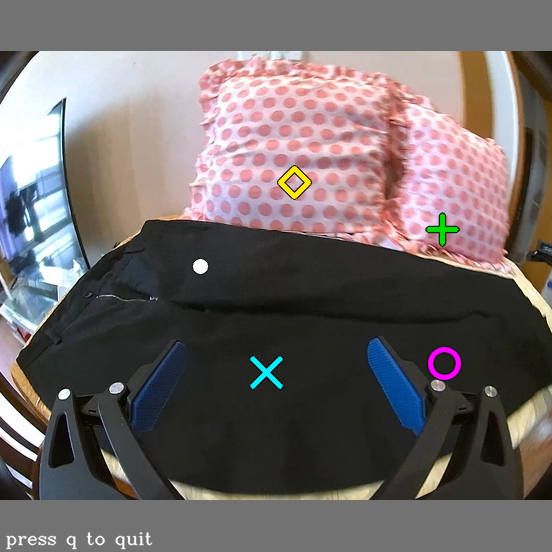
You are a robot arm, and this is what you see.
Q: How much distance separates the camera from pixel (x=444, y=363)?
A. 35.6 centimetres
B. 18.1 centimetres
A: B
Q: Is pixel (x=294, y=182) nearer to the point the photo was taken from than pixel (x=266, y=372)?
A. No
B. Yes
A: A
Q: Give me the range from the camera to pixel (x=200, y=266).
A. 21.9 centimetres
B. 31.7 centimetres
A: B
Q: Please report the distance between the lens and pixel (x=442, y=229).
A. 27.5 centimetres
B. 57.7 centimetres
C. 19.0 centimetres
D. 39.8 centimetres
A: D
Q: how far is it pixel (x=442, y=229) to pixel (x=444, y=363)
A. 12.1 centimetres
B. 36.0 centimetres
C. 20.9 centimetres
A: B
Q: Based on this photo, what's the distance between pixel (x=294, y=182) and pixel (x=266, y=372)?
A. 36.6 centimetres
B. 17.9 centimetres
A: A
